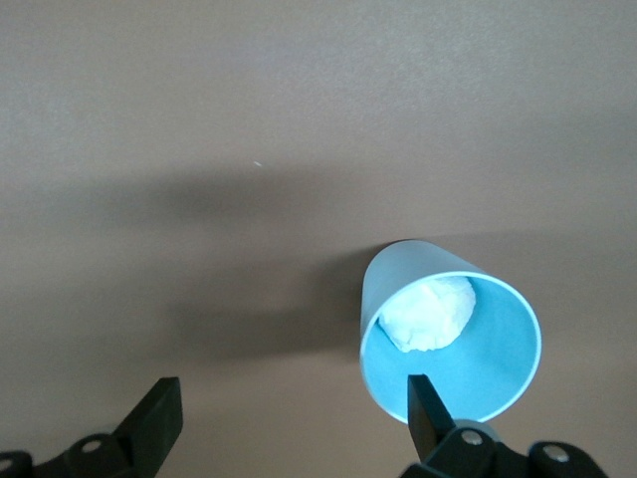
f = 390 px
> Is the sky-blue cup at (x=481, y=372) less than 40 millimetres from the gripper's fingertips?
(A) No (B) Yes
A
